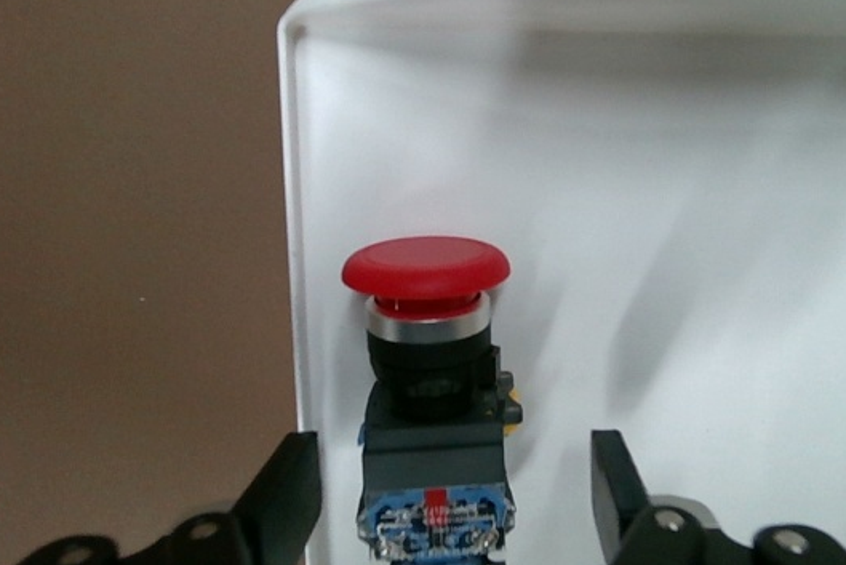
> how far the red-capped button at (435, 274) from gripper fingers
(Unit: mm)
57 mm
